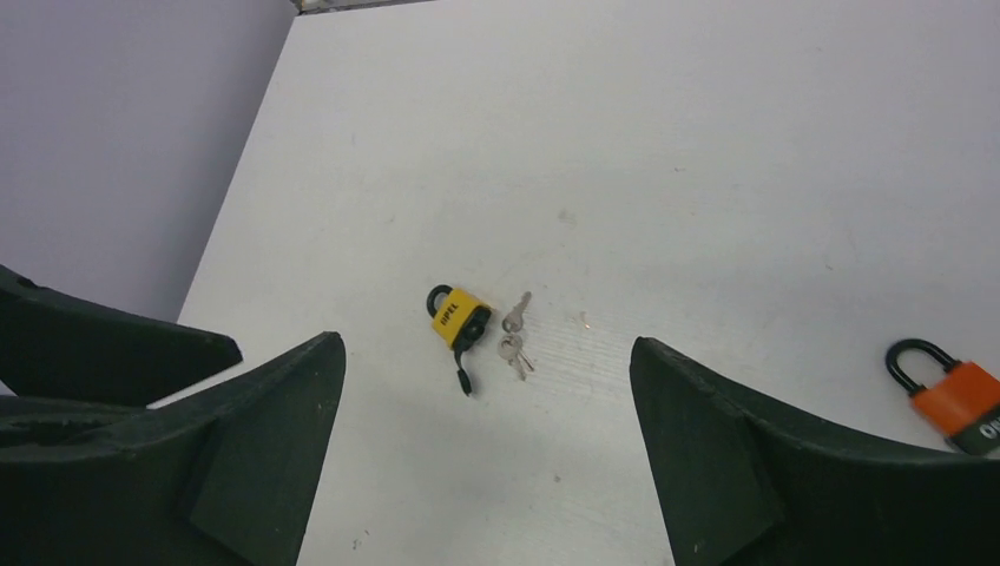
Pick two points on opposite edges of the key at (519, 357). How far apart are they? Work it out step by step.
True size ≈ 3.9 cm
Edge pixels: (502, 337), (531, 370)
Apparent size = √((531 − 502)² + (370 − 337)²) = 44 px
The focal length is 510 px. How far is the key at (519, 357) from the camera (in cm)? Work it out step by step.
Distance = focal length × true size / apparent size = 510 × 3.9 / 44 = 45.2 cm
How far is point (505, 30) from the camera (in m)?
0.564
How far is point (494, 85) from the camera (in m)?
0.545
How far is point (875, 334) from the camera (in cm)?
34.3
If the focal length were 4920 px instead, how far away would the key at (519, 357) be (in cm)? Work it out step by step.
Distance = focal length × true size / apparent size = 4920 × 3.9 / 44 = 436.1 cm
